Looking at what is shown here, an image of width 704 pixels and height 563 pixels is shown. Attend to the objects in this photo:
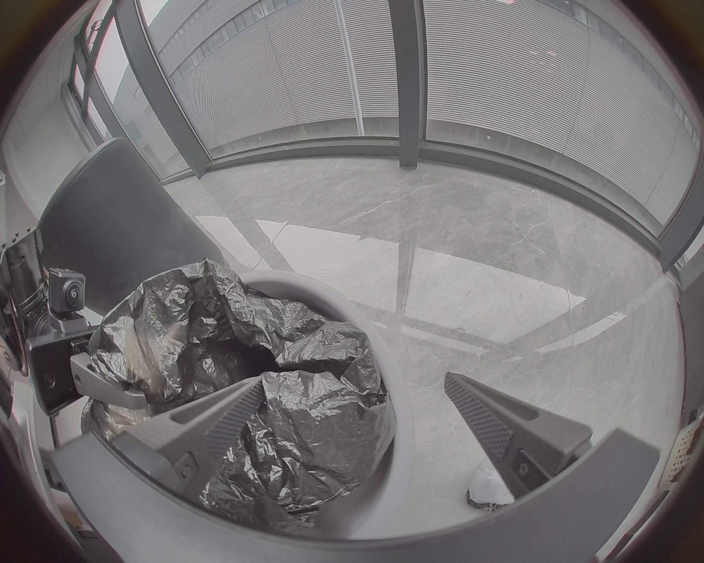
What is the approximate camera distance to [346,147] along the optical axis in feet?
2.337

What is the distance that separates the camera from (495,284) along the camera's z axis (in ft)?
1.118

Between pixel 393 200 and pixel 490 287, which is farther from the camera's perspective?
pixel 393 200

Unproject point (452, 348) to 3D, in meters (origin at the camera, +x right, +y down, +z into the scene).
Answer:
(0.181, 0.120, 0.305)

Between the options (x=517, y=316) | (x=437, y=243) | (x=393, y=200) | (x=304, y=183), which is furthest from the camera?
(x=304, y=183)

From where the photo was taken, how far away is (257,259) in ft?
1.671

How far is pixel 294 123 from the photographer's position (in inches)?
28.34

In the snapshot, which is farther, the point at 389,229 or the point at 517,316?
the point at 389,229

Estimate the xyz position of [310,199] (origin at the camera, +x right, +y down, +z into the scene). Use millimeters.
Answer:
(-141, -280, 610)

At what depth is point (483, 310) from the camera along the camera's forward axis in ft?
1.055

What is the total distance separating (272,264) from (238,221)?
0.307 meters

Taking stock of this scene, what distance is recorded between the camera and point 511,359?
0.871ft

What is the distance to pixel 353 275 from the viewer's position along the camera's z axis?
1.380 feet

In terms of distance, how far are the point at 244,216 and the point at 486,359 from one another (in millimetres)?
827

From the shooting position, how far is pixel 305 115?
670mm

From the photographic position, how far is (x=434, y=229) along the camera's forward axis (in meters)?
0.447

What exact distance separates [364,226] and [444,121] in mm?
533

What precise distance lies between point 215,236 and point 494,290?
0.864 meters

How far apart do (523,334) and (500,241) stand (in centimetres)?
23.0

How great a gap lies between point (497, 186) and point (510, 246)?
0.270 meters

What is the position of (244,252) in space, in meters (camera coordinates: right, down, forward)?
(-0.330, -0.090, 0.532)

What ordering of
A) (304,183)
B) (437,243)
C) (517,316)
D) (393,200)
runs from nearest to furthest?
(517,316)
(437,243)
(393,200)
(304,183)
